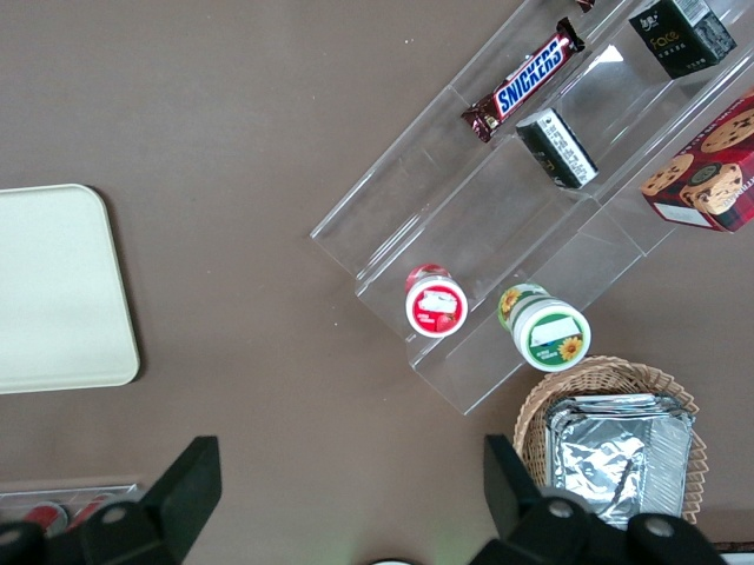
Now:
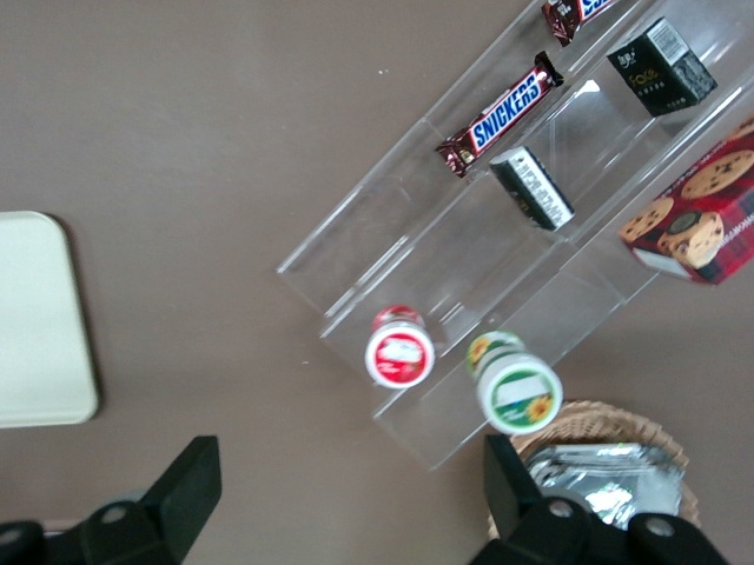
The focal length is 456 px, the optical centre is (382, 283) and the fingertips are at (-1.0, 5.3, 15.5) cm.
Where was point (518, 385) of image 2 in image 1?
[551, 327]
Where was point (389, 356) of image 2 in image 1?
[427, 307]
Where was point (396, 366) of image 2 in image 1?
[433, 317]
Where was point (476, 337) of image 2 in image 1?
[506, 289]
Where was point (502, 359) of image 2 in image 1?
[535, 304]
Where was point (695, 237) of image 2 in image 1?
[716, 186]
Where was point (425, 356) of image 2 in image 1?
[461, 306]
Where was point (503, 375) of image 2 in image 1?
[537, 318]
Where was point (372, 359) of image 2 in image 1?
[412, 311]
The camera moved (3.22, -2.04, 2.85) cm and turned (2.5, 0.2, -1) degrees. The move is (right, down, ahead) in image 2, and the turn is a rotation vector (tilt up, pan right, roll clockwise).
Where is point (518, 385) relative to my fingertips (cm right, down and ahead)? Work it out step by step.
In image 1: (551, 327)
Lens distortion: small
Without the rotation = (551, 327) rotated by (-2.5, -0.2, 1) degrees = (549, 350)
Parallax in y = 350 − 385 = -35 px
Pixels from centre = 350 − 283 = 67 px
Depth = (focal length × move down − pixels from centre × move ahead) / parallax = (456 × (-2.04) − 67 × 2.85) / (-35) = (-930.24 − 190.95) / (-35) = -1121.19 / (-35) = 32.0 cm
Right of the camera = (x − centre x) × depth / focal length = (518 − 382) × 32.0 / 456 = 9.5 cm
Down from the camera = (y − centre y) × depth / focal length = (385 − 283) × 32.0 / 456 = 7.2 cm
From the fingertips = (right, down, depth) − fingertips = (9.5, 7.2, 32.0) − (-1.0, 5.3, 15.5) = (10.5, 1.9, 16.5) cm
Would closing now pinch that exact spot? no
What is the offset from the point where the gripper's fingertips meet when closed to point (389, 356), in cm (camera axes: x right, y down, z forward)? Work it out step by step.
In image 1: (427, 307)
Lens distortion: small
Without the rotation = (427, 307) rotated by (-2.5, -0.2, 1) degrees = (425, 328)
Parallax in x = 425 − 389 = 36 px
Pixels from centre = 425 − 382 = 43 px
Depth = (focal length × move right − pixels from centre × move ahead) / parallax = (456 × 3.22 − 43 × 2.85) / 36 = (1468.32 − 122.55) / 36 = 1345.77 / 36 = 37.4 cm
Right of the camera = (x − centre x) × depth / focal length = (389 − 382) × 37.4 / 456 = 0.6 cm
Down from the camera = (y − centre y) × depth / focal length = (356 − 283) × 37.4 / 456 = 6.0 cm
From the fingertips = (right, down, depth) − fingertips = (0.6, 6.0, 37.4) − (-1.0, 5.3, 15.5) = (1.6, 0.7, 21.9) cm
Would closing now pinch that exact spot? no
